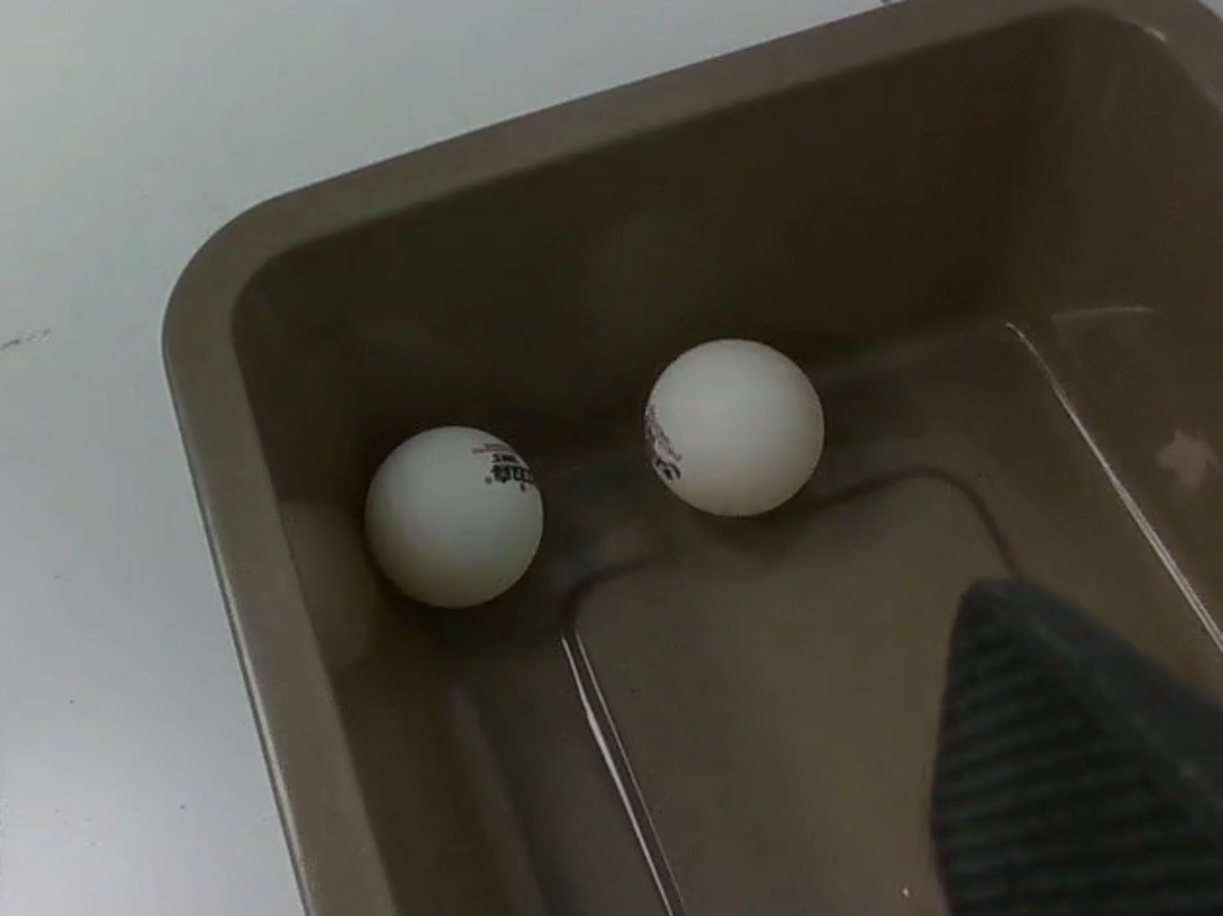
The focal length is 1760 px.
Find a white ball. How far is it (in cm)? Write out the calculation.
Location: (455, 512)
Edges: (454, 426), (454, 605)
Size in pixels = 605 − 426 = 179 px
Physical size ≈ 3.8 cm
Distance from the camera = focal length × physical size ÷ size in pixels = 1760 × 3.8 ÷ 179 = 37.4 cm
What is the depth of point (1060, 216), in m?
0.397
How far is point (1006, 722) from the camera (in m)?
0.106
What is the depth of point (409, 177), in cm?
36.1
